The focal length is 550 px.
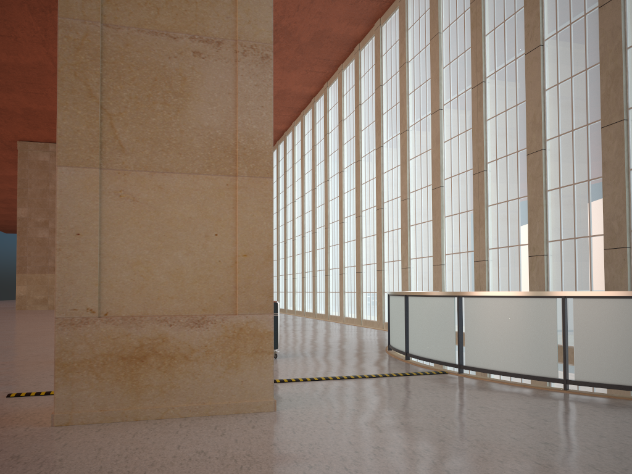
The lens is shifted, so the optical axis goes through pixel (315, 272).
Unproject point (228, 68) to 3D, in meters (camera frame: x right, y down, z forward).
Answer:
(-1.32, -3.07, 8.21)

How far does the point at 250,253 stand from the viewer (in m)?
8.18

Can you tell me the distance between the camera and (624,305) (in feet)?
29.8

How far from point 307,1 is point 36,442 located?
28.3m

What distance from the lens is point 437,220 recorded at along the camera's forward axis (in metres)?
24.7

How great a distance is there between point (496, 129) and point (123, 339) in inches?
684

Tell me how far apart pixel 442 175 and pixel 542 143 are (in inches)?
264

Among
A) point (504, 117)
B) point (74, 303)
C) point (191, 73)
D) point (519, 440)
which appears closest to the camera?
point (519, 440)

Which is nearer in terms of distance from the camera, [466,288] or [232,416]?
[232,416]

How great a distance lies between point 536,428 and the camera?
7120 millimetres

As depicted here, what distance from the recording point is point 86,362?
7482 millimetres

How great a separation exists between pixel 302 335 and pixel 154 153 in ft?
49.2

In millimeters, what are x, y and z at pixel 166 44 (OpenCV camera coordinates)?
(-2181, -3332, 7957)

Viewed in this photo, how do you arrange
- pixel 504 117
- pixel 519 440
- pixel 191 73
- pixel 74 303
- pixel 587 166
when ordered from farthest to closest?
pixel 504 117
pixel 587 166
pixel 191 73
pixel 74 303
pixel 519 440

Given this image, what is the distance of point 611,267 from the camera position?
15.3 m

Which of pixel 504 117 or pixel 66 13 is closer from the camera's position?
pixel 66 13

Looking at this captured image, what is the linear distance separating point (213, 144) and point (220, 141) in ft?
0.38

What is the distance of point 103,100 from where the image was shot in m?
7.68

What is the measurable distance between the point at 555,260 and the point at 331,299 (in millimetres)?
23116

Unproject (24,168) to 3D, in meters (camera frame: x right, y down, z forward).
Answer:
(-29.94, -10.70, 56.19)

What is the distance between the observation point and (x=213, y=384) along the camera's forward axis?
7.96 metres

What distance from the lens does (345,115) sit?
121 feet

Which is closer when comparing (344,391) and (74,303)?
(74,303)
